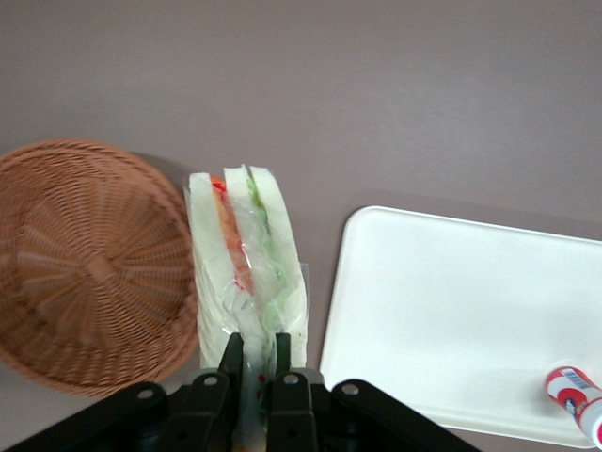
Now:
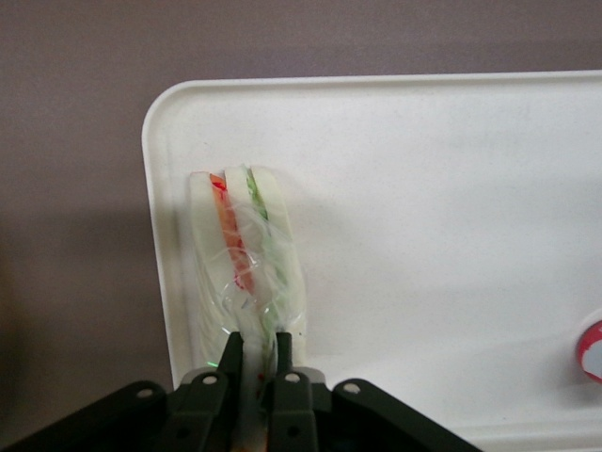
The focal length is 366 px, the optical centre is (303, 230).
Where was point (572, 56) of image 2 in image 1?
[567, 226]
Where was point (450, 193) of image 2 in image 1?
[491, 282]
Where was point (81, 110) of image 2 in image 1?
[316, 206]
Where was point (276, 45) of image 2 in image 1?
[420, 194]
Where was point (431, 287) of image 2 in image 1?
[471, 329]
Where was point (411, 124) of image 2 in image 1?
[478, 244]
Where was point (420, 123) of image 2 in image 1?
[483, 245]
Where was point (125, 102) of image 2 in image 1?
[339, 206]
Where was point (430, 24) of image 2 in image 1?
[498, 198]
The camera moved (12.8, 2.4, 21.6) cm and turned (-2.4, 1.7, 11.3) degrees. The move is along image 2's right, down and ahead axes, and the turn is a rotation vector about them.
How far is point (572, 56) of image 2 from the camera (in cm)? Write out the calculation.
In image 1: (567, 226)
Lens distortion: small
Corrected for the turn = (567, 226) rotated by (2.4, -1.7, -11.3) degrees = (545, 161)
Disparity in y = 161 − 56 = 105 px
Pixels from centre = 161 − 230 = -69 px
Depth = (focal length × move down − pixels from centre × move ahead) / disparity = (366 × 2.4 − (-69) × 21.6) / 105 = (878.4 − (-1490.4)) / 105 = 2368.8 / 105 = 22.6 cm
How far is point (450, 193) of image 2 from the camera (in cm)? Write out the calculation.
In image 1: (491, 282)
Lens distortion: small
Corrected for the turn = (491, 282) rotated by (2.4, -1.7, -11.3) degrees = (482, 230)
Disparity in y = 230 − 193 = 37 px
Pixels from centre = 230 − 230 = 0 px
Depth = (focal length × move down − pixels from centre × move ahead) / disparity = (366 × 2.4 − 0 × 21.6) / 37 = (878.4 − 0) / 37 = 878.4 / 37 = 23.7 cm
